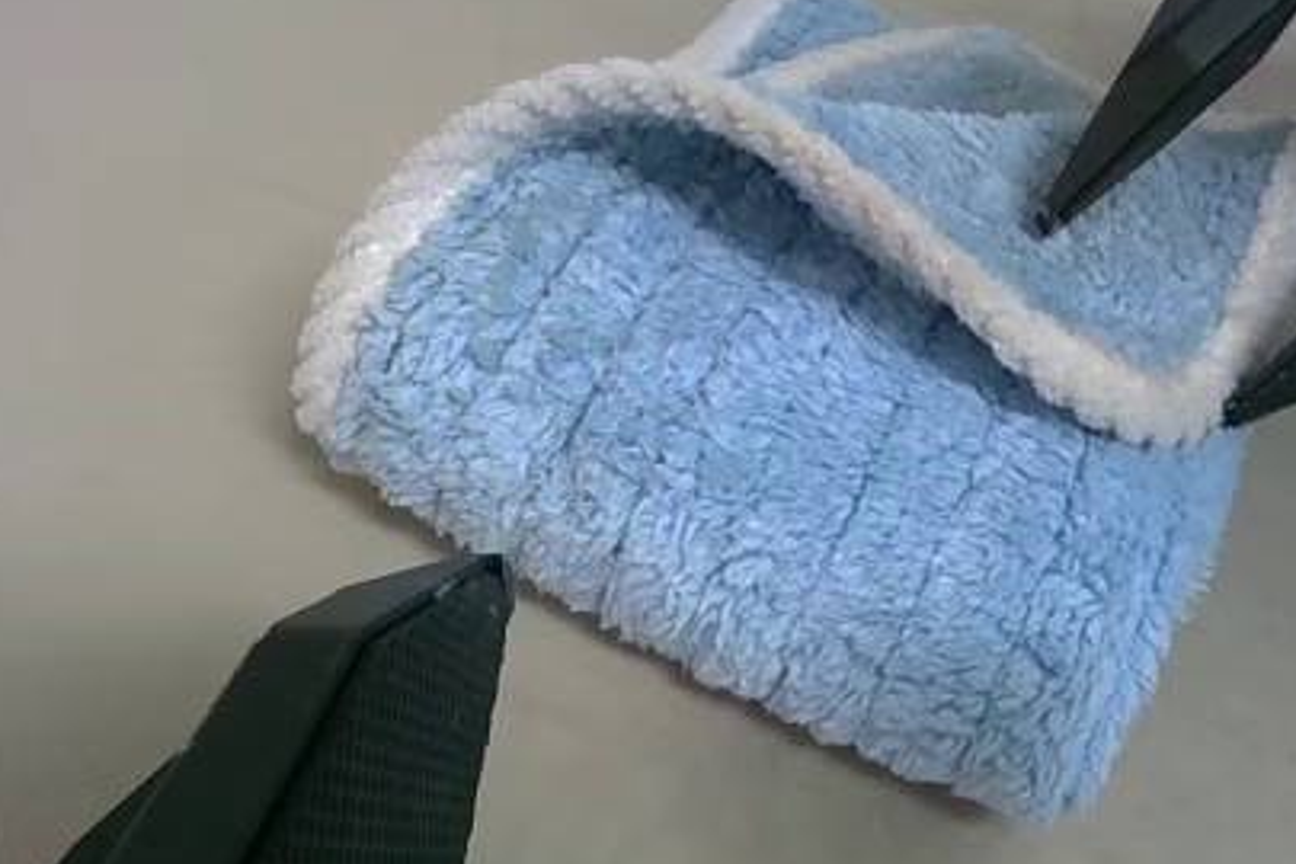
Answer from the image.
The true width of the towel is 0.123 meters.
